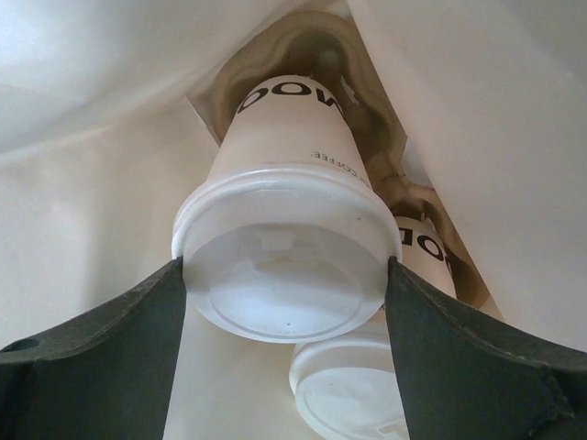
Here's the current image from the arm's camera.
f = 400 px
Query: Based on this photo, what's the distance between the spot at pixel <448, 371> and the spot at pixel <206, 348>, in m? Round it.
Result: The real-world distance between the spot at pixel <448, 371> and the spot at pixel <206, 348> is approximately 0.23 m.
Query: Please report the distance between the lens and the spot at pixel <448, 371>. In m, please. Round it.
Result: The distance between the camera and the spot at pixel <448, 371> comes out to 0.09 m.
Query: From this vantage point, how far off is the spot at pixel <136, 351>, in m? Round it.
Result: The spot at pixel <136, 351> appears at a camera distance of 0.09 m.
